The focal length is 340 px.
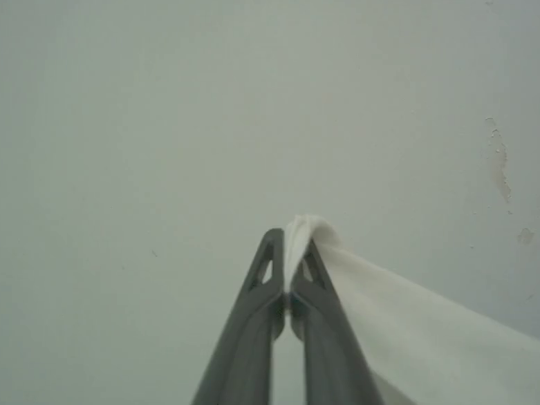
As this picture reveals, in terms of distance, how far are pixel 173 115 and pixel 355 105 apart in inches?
7.32

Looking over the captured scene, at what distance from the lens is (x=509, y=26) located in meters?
0.340

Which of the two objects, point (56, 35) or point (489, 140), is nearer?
point (489, 140)

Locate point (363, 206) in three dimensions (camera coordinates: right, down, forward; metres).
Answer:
(0.094, 0.004, 0.339)

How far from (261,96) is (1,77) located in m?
0.289

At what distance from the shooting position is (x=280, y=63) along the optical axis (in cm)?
34.8

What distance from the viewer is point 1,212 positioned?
366mm

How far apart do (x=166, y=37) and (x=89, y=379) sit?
349 millimetres

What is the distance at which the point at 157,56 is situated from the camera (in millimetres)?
356

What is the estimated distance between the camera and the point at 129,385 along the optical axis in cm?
34.4

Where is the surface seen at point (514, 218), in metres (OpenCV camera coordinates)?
(0.249, 0.017, 0.330)

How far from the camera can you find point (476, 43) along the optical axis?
34.1 cm

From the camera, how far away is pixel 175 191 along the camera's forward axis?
35.3 centimetres

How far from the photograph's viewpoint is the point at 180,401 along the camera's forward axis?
0.340m

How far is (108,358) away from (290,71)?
1.102 ft
